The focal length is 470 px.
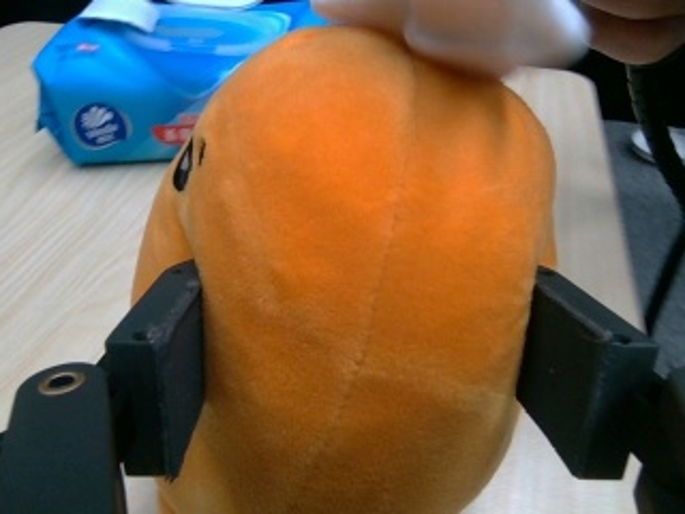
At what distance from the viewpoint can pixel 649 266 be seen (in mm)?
1123

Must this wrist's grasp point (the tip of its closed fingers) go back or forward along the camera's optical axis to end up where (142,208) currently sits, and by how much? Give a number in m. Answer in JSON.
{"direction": "forward", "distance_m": 0.154}

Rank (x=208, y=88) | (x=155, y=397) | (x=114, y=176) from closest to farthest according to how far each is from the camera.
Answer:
(x=155, y=397), (x=208, y=88), (x=114, y=176)

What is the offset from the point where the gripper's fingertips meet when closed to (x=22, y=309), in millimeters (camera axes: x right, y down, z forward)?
(-158, 18, 102)

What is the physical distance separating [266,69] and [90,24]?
0.859 ft

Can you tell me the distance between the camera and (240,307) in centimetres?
7.7

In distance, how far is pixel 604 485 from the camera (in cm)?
16.6

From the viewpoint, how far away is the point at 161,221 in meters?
0.102

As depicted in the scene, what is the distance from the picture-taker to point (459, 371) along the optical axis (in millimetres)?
77

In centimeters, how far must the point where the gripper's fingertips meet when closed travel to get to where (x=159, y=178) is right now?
22.0

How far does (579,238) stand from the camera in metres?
0.255

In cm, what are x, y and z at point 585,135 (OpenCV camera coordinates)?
(16.6, -8.3, 32.6)

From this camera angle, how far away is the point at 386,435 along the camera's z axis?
0.249 feet

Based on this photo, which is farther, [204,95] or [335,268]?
[204,95]

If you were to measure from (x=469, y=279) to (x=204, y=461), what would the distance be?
0.194 feet

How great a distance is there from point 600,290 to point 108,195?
0.908 ft

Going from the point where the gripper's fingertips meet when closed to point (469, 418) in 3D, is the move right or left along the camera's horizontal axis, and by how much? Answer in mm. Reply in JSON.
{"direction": "right", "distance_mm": 19}

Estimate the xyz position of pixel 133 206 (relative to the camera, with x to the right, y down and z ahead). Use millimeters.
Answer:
(-125, -30, 270)

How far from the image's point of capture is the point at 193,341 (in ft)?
0.255

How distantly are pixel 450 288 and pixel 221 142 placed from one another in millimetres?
47

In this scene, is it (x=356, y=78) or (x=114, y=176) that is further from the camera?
(x=114, y=176)

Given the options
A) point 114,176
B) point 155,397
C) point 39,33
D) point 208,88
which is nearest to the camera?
point 155,397

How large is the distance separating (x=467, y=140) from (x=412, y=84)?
0.045ft

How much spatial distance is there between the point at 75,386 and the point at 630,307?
23.4 cm

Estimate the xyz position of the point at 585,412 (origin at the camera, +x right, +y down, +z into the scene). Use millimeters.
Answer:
(37, 24, 74)

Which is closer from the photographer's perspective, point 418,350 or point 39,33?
point 418,350

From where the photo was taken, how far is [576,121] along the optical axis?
13.38 inches
